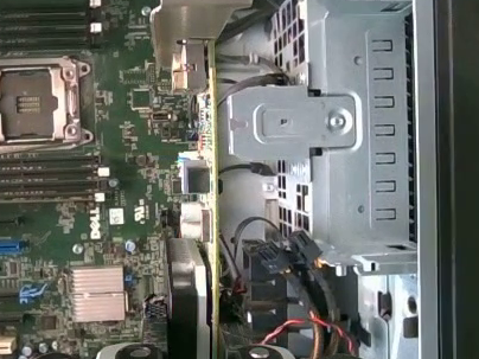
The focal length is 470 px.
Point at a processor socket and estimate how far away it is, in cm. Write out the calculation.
Location: (27, 97)
Edge pixels: (27, 59), (30, 148)
Size in pixels = √((30 − 27)² + (148 − 59)²) = 89 px
Physical size ≈ 7.3 cm
Depth = focal length × physical size ÷ size in pixels = 470 × 7.3 ÷ 89 = 38.6 cm
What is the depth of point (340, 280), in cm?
31.2
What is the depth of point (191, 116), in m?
0.388
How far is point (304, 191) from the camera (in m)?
0.330
